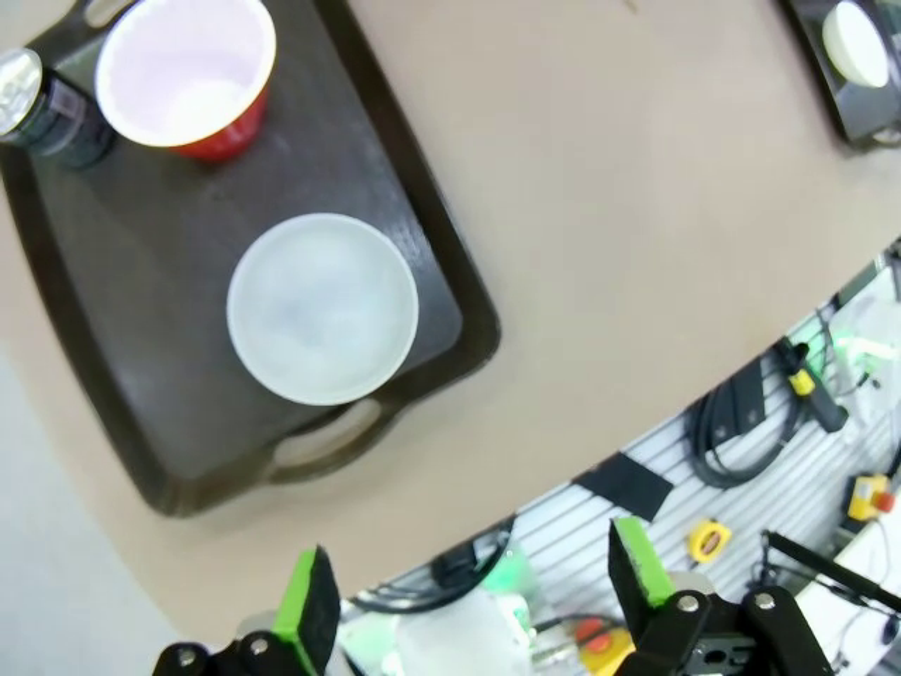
The breadth of the bowl is about 11 centimeters.
A straight line from the bowl located at x=321, y=309 to the cup located at x=187, y=73 would be 17 centimeters long.
In the comparison between the bowl and the cup, the closer to the camera is the cup.
